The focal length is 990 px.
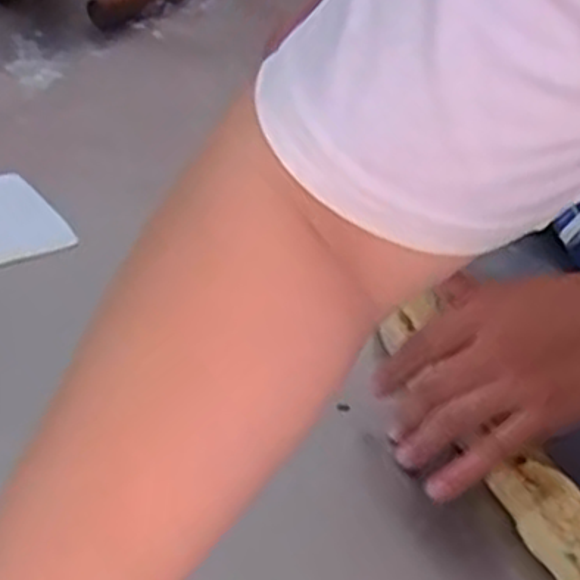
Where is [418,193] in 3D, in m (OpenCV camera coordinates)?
(0.039, -0.029, 0.309)

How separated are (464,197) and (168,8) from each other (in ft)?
2.338

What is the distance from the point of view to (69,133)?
85.5cm

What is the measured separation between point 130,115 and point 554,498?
0.525 meters

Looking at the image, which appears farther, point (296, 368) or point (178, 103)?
point (178, 103)

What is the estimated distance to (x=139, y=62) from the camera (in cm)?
91.0

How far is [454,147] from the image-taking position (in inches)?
11.72

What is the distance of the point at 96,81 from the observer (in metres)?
0.878

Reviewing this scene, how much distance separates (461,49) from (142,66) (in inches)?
26.41

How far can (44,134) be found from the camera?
2.742ft

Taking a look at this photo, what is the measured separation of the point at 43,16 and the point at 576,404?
24.83 inches

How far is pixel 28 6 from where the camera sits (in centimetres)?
92.7

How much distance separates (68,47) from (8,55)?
58mm

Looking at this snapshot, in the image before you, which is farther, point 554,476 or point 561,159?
point 554,476

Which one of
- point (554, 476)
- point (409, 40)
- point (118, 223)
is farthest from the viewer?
point (118, 223)

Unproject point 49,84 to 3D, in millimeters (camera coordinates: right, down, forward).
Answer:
(-207, -177, 844)

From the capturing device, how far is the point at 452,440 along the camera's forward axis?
56.5 cm

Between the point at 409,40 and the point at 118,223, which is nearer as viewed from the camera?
the point at 409,40

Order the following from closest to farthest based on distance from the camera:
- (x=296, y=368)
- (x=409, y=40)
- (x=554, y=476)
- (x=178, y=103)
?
(x=409, y=40), (x=296, y=368), (x=554, y=476), (x=178, y=103)

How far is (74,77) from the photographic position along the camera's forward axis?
33.88 inches

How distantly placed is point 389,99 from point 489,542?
35.4 cm

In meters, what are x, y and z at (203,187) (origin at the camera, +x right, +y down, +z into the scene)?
(-0.029, -0.034, 0.333)

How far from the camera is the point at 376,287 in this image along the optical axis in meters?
0.337
